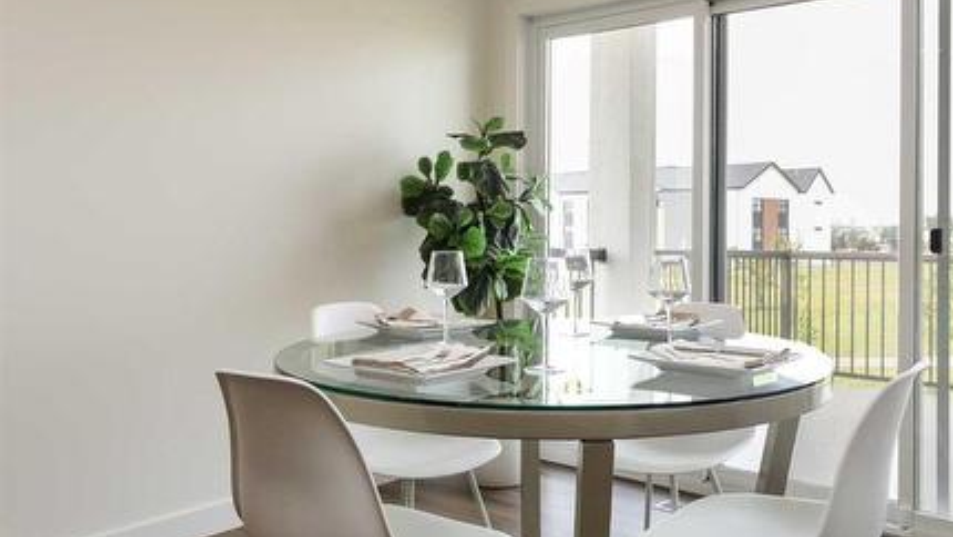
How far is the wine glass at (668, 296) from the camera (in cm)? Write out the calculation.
Endpoints: (671, 252), (671, 342)
Actual span ≈ 22.7 cm
Apparent span = 342 − 252 = 90 px
Focal length ≈ 900 px
Distance = focal length × actual span ÷ apparent span = 900 × 22.7 ÷ 90 = 227.0 cm
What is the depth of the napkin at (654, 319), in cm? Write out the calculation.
Endpoints: (611, 321), (698, 319)
Actual span ≈ 24.9 cm
Apparent span = √((698 − 611)² + (321 − 319)²) = 87 px
Distance = focal length × actual span ÷ apparent span = 900 × 24.9 ÷ 87 = 257.6 cm
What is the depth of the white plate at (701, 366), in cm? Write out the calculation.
Endpoints: (630, 357), (787, 361)
Actual span ≈ 34.4 cm
Apparent span = √((787 − 630)² + (361 − 357)²) = 157 px
Distance = focal length × actual span ÷ apparent span = 900 × 34.4 ÷ 157 = 197.2 cm
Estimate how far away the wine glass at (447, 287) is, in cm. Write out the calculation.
Endpoints: (446, 250), (446, 344)
Actual span ≈ 23.2 cm
Apparent span = 344 − 250 = 94 px
Distance = focal length × actual span ÷ apparent span = 900 × 23.2 ÷ 94 = 222.1 cm
